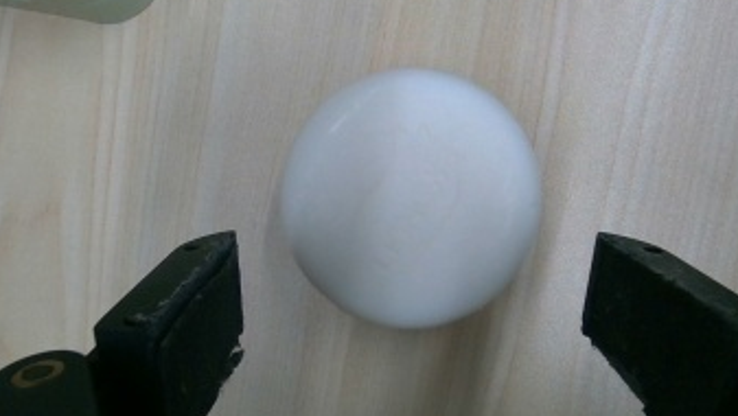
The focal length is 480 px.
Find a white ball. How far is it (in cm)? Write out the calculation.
Location: (412, 198)
Opposite edges: (337, 305), (485, 91)
Apparent size = √((485 - 337)² + (305 - 91)²) = 260 px
True size ≈ 6.3 cm
Depth = focal length · true size / apparent size = 480 · 6.3 / 260 = 11.6 cm
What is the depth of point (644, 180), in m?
0.14
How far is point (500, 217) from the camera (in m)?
0.11
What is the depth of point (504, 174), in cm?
11.2
